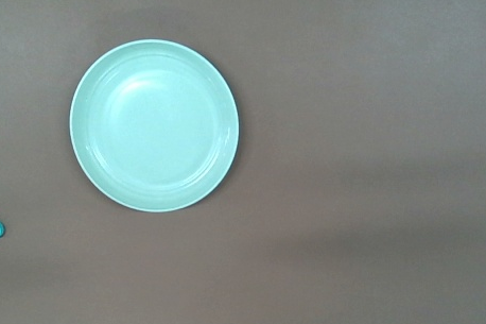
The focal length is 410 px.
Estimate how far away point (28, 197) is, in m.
0.535
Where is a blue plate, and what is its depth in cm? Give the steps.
Location: (155, 119)
Opposite edges: (154, 40), (154, 210)
Span in pixels = 210 − 40 = 170 px
Real span ≈ 19.7 cm
Distance = focal length × real span / span in pixels = 410 × 19.7 / 170 = 47.5 cm
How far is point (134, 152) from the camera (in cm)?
51.1
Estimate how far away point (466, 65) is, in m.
0.476
